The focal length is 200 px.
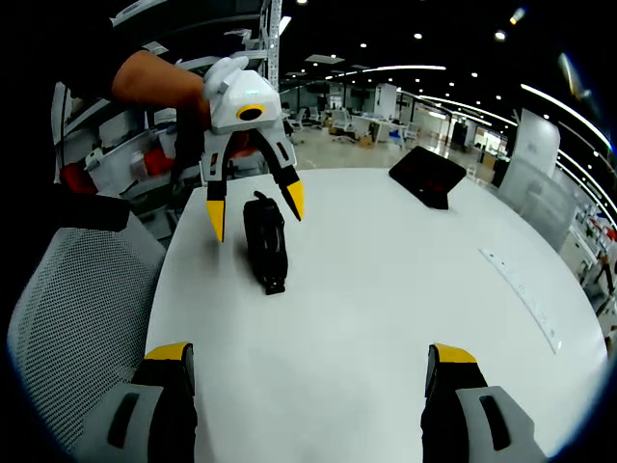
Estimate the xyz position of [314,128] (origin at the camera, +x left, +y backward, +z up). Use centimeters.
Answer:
(-9.2, -452.6, 294.2)

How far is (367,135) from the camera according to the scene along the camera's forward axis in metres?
3.634

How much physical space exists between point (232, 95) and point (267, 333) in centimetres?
24.2

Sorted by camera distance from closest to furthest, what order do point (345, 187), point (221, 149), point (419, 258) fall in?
point (221, 149) → point (419, 258) → point (345, 187)

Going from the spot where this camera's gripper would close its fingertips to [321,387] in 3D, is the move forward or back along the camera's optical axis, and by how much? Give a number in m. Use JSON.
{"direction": "forward", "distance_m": 0.029}

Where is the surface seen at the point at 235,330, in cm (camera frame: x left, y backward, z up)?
(8.2, -19.8, -9.1)

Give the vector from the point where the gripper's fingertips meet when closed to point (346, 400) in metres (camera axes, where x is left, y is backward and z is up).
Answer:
(-0.028, -0.017, -0.076)

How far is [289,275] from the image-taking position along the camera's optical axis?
0.264m

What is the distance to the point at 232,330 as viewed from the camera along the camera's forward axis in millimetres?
197

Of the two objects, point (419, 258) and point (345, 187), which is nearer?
point (419, 258)

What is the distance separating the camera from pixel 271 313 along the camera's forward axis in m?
0.219

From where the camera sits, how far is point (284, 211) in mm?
391

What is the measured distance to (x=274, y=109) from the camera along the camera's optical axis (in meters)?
0.172

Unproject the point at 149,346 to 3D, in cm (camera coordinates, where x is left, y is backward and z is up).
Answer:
(18.9, -16.2, -11.8)

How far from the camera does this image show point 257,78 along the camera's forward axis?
0.499ft

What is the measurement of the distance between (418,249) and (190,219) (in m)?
0.442

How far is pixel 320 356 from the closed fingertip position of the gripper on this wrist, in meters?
0.071

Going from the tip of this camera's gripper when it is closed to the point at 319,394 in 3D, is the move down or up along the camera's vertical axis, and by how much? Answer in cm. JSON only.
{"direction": "down", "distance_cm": 7.1}

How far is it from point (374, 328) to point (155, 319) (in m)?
0.266

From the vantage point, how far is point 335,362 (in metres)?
0.174

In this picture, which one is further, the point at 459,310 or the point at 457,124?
the point at 457,124

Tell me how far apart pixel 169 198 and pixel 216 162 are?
1277mm

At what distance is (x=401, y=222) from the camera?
0.366 metres

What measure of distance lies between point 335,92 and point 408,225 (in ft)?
19.602

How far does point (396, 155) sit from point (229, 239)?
12.472 feet

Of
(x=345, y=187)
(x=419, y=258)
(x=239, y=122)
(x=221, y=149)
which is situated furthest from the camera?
(x=345, y=187)

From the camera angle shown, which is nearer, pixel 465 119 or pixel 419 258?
pixel 419 258
